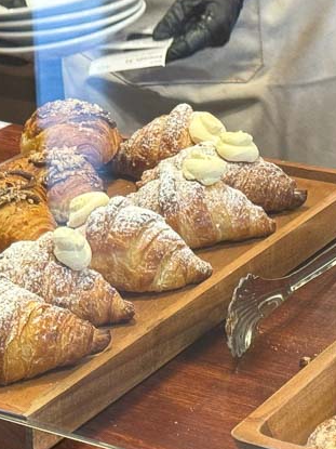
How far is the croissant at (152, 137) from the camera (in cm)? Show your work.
Opposite edges: (112, 168), (192, 116)
Actual size ≈ 8.5 cm
Size in pixels = √((192 - 112)² + (168 - 116)²) = 95 px
Focal length ≈ 1110 px
Depth = focal length × actual size / size in pixels = 1110 × 8.5 / 95 = 99.3 cm
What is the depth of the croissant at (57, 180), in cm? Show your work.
Opposite edges: (18, 156), (84, 220)
Actual size ≈ 8.0 cm
Size in pixels = √((84 - 18)² + (220 - 156)²) = 92 px
Depth = focal length × actual size / size in pixels = 1110 × 8.0 / 92 = 96.5 cm
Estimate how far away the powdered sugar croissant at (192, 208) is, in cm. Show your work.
Opposite edges: (128, 195), (275, 227)
Actual size ≈ 11.7 cm
Size in pixels = √((275 - 128)² + (227 - 195)²) = 150 px
Depth = focal length × actual size / size in pixels = 1110 × 11.7 / 150 = 86.6 cm
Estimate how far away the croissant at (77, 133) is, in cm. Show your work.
Opposite edges: (26, 122), (121, 140)
Actual size ≈ 9.2 cm
Size in pixels = √((121 - 26)² + (140 - 122)²) = 97 px
Depth = focal length × actual size / size in pixels = 1110 × 9.2 / 97 = 105.3 cm
